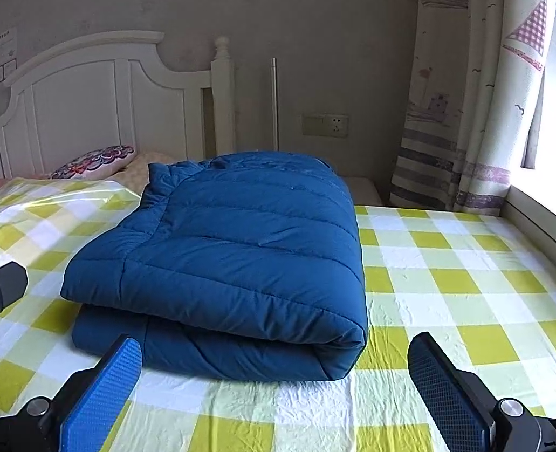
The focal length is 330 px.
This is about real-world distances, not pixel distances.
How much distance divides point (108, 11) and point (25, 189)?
100.3 centimetres

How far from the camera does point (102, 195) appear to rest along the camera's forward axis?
1.997 feet

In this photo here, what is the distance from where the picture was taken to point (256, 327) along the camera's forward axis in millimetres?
214

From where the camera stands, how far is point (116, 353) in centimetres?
8.9

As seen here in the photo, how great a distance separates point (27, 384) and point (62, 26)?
1.604 m

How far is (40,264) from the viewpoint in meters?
0.409

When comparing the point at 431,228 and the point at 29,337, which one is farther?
the point at 431,228

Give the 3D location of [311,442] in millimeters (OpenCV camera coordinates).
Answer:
(23, 147, 192)

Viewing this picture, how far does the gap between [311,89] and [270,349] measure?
1.112 metres

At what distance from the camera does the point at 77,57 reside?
1.130 m

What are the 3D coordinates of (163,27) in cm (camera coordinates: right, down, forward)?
(-45.0, -79.4, 109.9)

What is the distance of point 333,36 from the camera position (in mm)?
1063

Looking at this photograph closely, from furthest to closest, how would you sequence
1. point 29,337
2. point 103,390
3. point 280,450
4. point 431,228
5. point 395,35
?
point 395,35, point 431,228, point 29,337, point 280,450, point 103,390

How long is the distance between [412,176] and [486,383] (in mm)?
803

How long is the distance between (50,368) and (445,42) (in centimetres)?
108.7

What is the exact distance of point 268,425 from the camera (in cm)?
20.6

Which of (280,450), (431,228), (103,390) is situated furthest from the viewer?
(431,228)

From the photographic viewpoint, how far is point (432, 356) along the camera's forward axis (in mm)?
87

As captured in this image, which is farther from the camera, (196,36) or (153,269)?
(196,36)

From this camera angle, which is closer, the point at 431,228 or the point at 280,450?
the point at 280,450

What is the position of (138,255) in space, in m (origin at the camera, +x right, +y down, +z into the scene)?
(-0.106, 0.021, 0.238)

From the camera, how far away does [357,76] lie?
3.663ft

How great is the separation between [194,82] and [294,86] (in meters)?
0.375
